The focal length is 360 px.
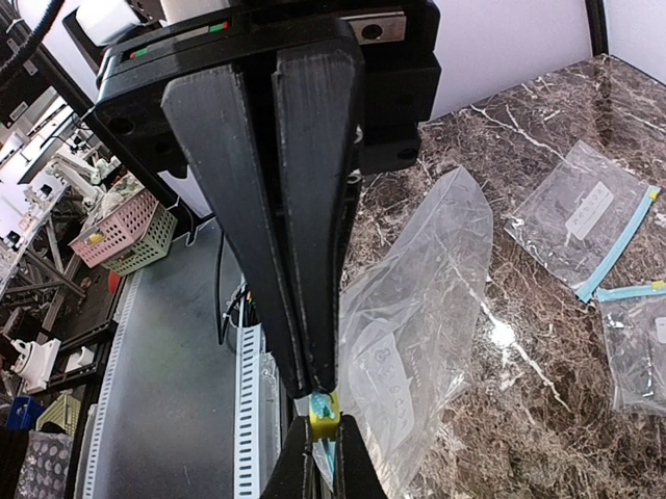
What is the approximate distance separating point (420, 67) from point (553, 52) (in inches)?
28.81

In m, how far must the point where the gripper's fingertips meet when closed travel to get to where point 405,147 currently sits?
0.096

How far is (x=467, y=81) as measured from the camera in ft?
1.979

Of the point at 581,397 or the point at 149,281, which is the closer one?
the point at 581,397

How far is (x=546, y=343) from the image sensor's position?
29.6 cm

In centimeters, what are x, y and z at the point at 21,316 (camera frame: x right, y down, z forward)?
(-209.3, 45.9, 182.8)

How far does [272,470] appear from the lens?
0.345 m

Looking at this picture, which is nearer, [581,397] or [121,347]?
[581,397]

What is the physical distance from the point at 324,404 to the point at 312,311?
1.25 inches

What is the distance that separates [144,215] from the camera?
726 millimetres

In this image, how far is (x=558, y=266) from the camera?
0.329 meters

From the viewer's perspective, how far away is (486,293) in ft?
1.195

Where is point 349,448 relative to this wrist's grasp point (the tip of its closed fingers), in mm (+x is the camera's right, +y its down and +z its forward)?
(6, -6, -20)

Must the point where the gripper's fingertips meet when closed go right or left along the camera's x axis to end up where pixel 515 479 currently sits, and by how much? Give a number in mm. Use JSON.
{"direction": "right", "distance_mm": 166}

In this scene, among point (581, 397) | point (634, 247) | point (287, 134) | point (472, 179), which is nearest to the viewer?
point (287, 134)

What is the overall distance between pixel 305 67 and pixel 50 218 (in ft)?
12.725

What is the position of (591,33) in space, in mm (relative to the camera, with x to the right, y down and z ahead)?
(574, -464, 513)

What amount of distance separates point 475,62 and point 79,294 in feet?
11.682

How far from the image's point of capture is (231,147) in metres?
0.071

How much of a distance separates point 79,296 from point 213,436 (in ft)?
10.899

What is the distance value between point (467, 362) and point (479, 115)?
17.36 inches

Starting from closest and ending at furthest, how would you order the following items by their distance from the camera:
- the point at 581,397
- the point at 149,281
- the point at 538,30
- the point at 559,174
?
1. the point at 581,397
2. the point at 559,174
3. the point at 538,30
4. the point at 149,281

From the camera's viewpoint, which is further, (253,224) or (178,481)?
(178,481)

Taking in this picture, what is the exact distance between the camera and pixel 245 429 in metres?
0.397

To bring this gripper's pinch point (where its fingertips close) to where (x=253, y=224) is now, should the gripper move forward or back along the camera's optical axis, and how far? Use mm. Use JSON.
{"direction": "back", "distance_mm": 21}

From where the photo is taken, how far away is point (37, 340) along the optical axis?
6.348 feet

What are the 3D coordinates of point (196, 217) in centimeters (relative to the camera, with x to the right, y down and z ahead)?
(-29.4, -7.5, 78.7)
